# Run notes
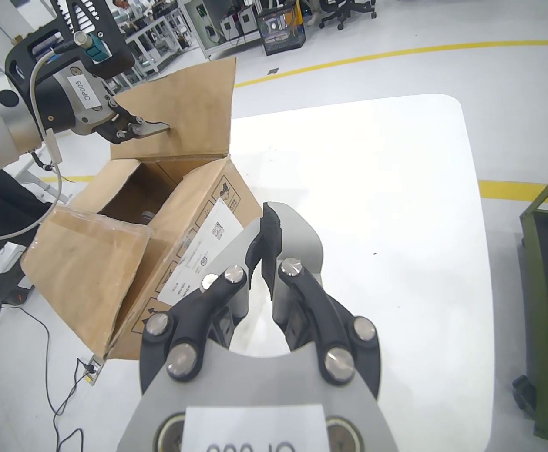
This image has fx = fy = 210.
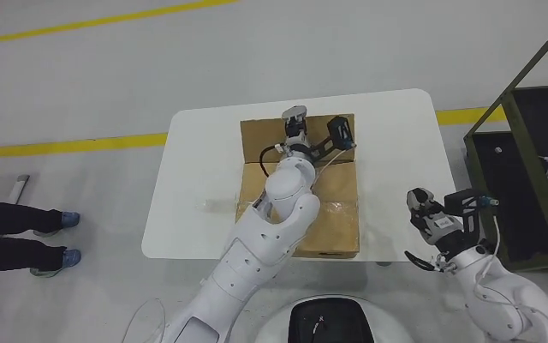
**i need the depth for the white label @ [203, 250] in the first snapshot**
26.3 centimetres.

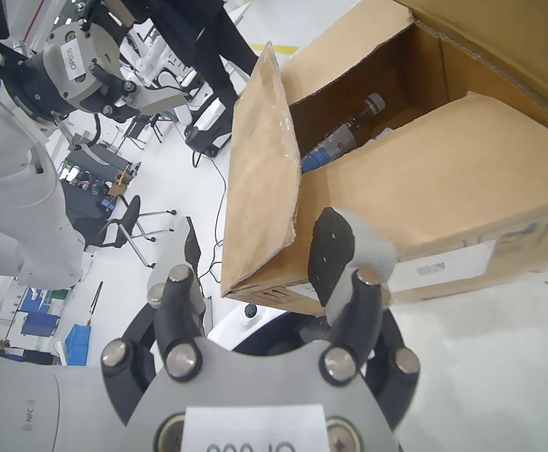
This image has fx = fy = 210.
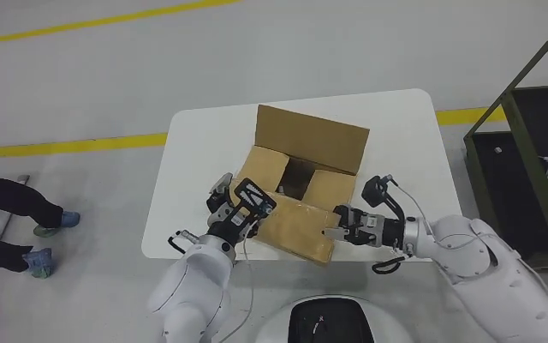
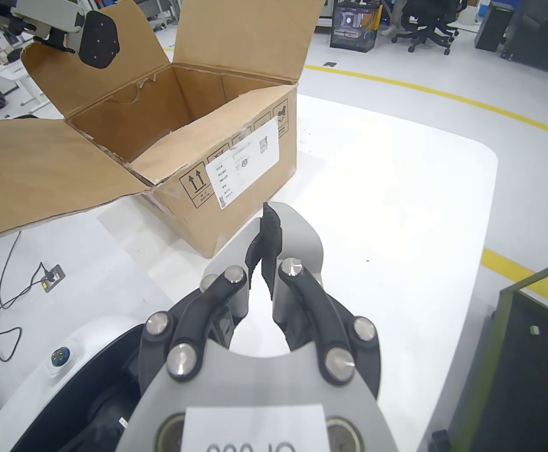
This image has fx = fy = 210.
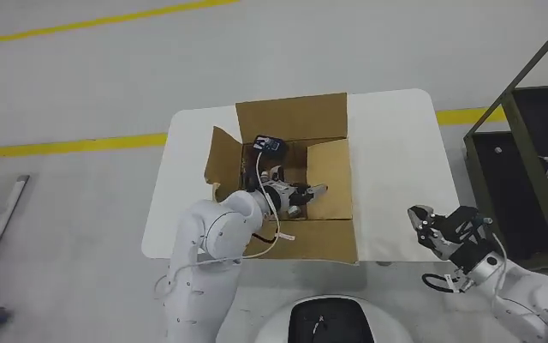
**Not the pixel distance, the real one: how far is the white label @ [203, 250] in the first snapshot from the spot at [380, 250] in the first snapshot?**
24.1 centimetres.

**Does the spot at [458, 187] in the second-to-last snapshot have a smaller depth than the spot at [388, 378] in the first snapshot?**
No.

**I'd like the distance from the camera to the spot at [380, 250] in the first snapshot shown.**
29.6 centimetres.

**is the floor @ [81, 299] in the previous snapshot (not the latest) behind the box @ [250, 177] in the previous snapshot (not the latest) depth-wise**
Yes.

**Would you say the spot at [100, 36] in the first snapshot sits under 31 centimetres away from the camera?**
Yes.

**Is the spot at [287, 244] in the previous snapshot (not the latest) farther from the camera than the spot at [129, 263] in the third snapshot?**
No.

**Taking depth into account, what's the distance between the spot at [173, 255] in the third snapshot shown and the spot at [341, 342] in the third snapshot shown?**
7.6 centimetres.

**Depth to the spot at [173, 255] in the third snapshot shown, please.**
9.3 centimetres.

